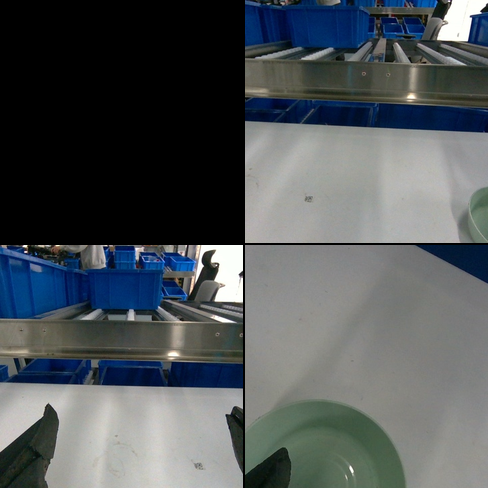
1. Where is the small round pale mint-green bowl located at column 316, row 476 left-right relative to the gripper fingers, and how far?
5.9 centimeters left
2. By how much should the gripper move forward to bring its tips level with the small round pale mint-green bowl located at column 316, row 476?
7.4 centimeters
3. Which one, up or down in the camera frame, makes the tool point straight at the small round pale mint-green bowl located at column 316, row 476?
down
